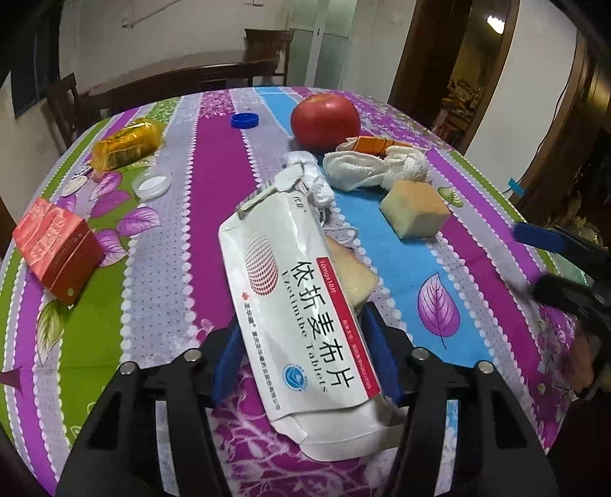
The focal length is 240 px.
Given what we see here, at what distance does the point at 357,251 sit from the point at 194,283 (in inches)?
4.12

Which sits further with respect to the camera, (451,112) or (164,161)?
(451,112)

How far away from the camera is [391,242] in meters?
0.166

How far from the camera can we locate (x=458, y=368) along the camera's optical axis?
0.066 m

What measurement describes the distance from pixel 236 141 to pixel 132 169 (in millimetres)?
121

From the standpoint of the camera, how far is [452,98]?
210.7 cm

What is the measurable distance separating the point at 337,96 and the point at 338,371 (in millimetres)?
236

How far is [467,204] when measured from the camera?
22.9 cm

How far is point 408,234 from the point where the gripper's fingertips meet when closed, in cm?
9.8

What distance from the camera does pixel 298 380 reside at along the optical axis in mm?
81

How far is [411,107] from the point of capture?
5.647 feet

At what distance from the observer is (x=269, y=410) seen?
8.0 cm

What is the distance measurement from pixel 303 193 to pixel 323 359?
0.074 m

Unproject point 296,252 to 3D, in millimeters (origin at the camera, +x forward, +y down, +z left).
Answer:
(95, -1, 4)

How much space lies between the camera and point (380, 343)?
0.086 metres

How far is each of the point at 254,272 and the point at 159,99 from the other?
0.957 m

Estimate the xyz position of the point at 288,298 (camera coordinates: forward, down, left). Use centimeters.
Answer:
(9.2, 1.7, 0.8)

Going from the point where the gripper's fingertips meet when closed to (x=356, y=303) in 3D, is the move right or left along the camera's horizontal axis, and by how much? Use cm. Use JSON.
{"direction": "right", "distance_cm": 2.2}

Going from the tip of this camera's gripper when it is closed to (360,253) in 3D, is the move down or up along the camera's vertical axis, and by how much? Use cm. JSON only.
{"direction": "up", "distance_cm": 3.5}

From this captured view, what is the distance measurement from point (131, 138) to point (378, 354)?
0.945 ft

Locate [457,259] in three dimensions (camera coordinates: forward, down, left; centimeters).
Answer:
(16.7, 0.4, -12.4)

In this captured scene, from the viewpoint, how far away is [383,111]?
0.419 m

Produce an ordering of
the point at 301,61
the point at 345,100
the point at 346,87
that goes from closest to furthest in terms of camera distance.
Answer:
the point at 345,100, the point at 301,61, the point at 346,87

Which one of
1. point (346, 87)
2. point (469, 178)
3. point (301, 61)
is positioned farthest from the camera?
point (346, 87)

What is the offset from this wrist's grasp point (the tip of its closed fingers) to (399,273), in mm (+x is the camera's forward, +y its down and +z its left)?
(19, -22, -62)

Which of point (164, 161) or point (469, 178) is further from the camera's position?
point (469, 178)

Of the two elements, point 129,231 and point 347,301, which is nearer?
point 347,301
